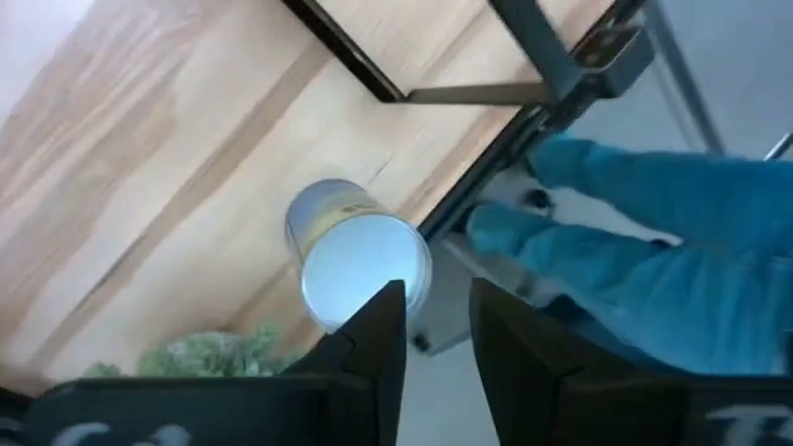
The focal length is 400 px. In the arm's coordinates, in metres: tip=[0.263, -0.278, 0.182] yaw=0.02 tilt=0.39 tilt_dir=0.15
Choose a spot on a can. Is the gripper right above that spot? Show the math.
Can: pixel (359, 248)
Spot straight below the gripper: (342, 208)
Gap right in the picture ≈ 0.004 m
Gap up in the picture ≈ -0.017 m
Picture right, in the arm's axes = (cos(yaw), sin(yaw)) = (cos(0.02), sin(0.02)) = (1.000, 0.020)
Picture up, in the arm's axes = (-sin(yaw), cos(yaw)) = (-0.020, 1.000)
Move = gap right * picture right + gap up * picture up = 0.004 * (1.000, 0.020) + (-0.017) * (-0.020, 1.000) = (0.004, -0.017) m
New position = tip + move = (0.263, -0.278) + (0.004, -0.017) = (0.267, -0.295) m
Distance to move = sqrt(0.004^2 + (-0.017)^2) = 0.017 m
Lined up (within 0.02 m)? 0.017 < 0.02, so yes
